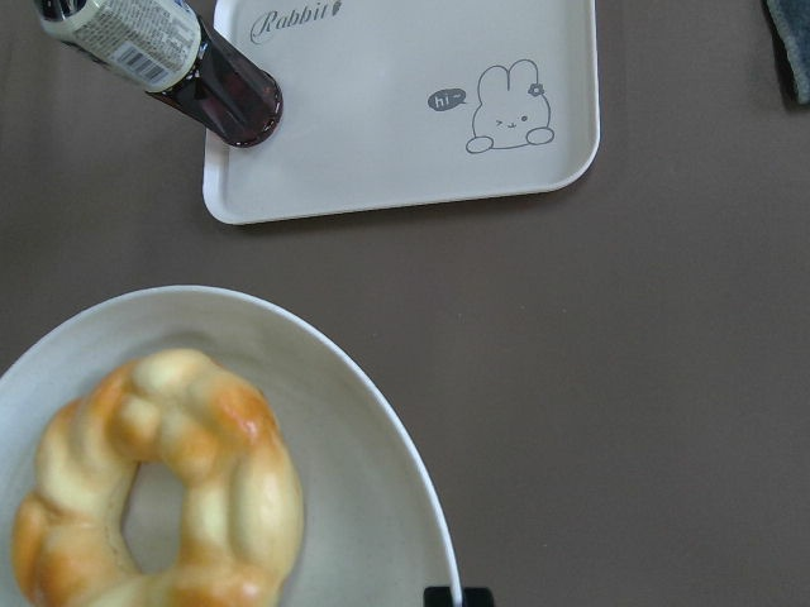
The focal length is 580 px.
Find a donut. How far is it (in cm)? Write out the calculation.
Location: (170, 407)
Opposite edges: (36, 478), (298, 478)
Size in the image = 298 − 36 = 262 px
Real size ≈ 8.7 cm
Depth = focal length × real size / size in the image = 580 × 8.7 / 262 = 19.3 cm
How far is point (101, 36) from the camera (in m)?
0.331
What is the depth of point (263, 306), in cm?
19.2
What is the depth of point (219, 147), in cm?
48.2
